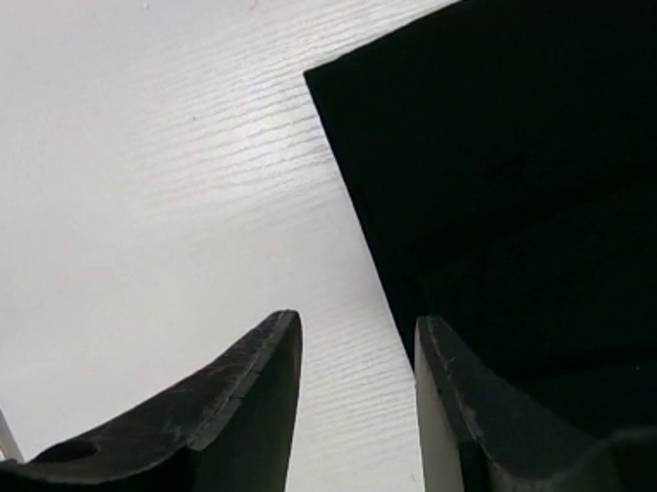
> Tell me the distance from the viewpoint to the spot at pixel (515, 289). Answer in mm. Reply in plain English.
Looking through the camera, the spot at pixel (515, 289) is about 294 millimetres away.
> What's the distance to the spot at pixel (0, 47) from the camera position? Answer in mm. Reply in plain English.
The spot at pixel (0, 47) appears at a camera distance of 309 millimetres.
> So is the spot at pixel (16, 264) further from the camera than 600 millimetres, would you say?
No.
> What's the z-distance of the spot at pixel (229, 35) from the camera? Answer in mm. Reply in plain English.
The camera sees the spot at pixel (229, 35) at a depth of 295 millimetres.
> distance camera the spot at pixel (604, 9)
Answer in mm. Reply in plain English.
The distance from the camera to the spot at pixel (604, 9) is 271 millimetres.
